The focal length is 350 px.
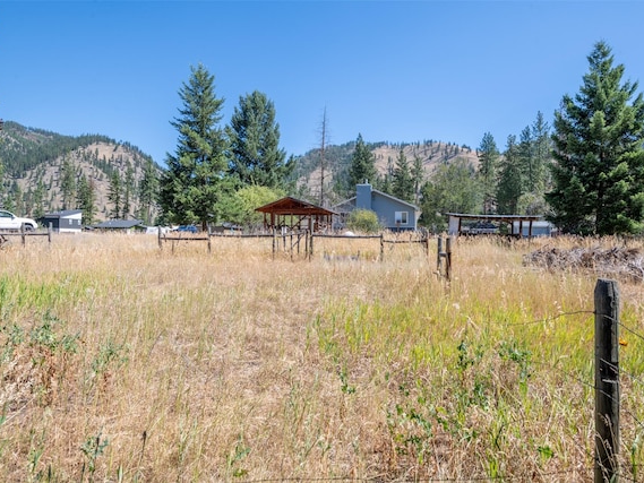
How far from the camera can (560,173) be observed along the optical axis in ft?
65.6

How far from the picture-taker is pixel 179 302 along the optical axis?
5262mm

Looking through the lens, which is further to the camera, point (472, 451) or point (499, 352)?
point (499, 352)

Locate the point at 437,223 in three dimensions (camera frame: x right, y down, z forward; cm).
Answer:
(1514, -237, 4493)

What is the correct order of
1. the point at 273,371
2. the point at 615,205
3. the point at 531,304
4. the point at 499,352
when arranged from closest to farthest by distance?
1. the point at 499,352
2. the point at 273,371
3. the point at 531,304
4. the point at 615,205

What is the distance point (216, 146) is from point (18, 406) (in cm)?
3166

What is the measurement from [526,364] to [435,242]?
16.5 m

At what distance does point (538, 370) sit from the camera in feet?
10.0

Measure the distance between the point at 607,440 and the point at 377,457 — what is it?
127 centimetres

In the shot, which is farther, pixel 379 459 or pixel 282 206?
pixel 282 206

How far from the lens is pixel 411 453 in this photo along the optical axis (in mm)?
2196

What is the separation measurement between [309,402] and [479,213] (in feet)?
168

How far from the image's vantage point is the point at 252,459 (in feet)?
6.89

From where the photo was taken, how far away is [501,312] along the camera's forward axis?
447cm

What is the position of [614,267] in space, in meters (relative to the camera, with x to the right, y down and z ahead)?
(6.93, 0.62, 8.02)

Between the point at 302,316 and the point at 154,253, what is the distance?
29.7ft

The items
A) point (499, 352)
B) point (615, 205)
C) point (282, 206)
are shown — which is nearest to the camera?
point (499, 352)

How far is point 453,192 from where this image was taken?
43943 millimetres

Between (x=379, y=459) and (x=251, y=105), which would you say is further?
(x=251, y=105)

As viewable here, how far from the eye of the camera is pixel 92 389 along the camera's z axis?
2.84m

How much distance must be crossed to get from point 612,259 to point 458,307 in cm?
695

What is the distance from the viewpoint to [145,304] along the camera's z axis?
16.4 feet

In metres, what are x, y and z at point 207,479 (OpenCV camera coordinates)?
(-0.63, 1.32, 1.95)
